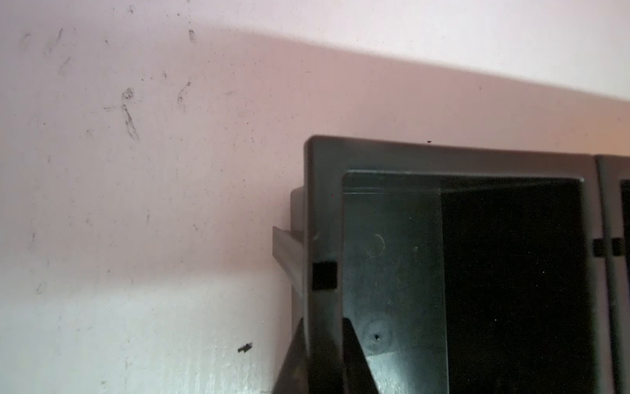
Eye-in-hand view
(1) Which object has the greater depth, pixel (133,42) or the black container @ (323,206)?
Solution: pixel (133,42)
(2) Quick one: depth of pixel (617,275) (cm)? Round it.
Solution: approximately 11 centimeters
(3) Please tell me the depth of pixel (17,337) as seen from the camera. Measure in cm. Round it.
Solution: approximately 12 centimeters
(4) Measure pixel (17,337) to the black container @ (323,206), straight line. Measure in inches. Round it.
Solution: approximately 6 inches
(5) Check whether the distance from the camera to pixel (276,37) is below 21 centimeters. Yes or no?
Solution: yes
